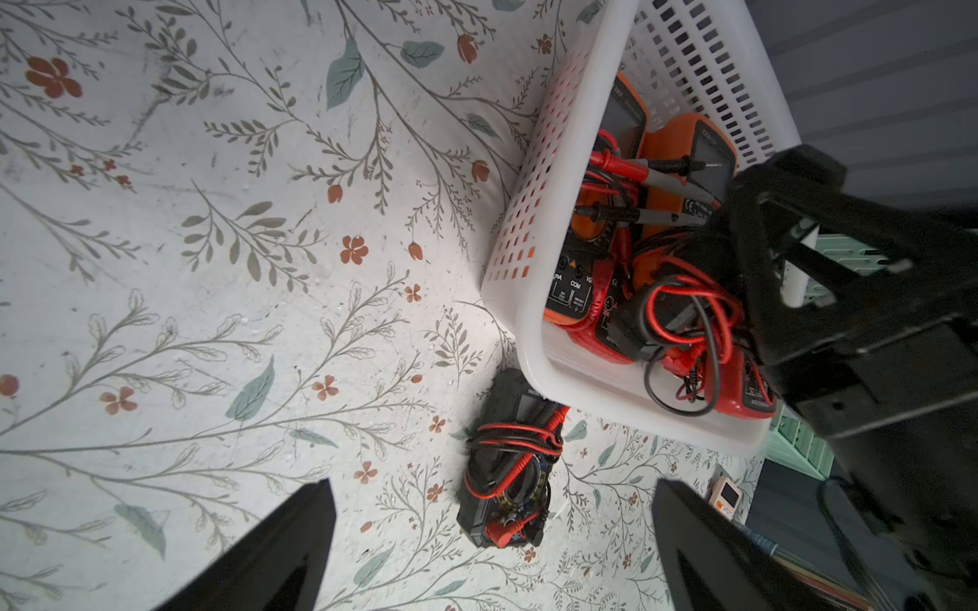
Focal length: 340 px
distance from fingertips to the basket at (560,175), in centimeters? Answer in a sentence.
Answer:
The basket at (560,175) is located 12.7 centimeters from the end effector's fingertips.
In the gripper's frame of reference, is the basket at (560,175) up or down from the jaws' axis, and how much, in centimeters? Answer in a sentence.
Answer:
The gripper's vertical error to the basket at (560,175), expressed in its own frame, is 6.7 centimeters up.
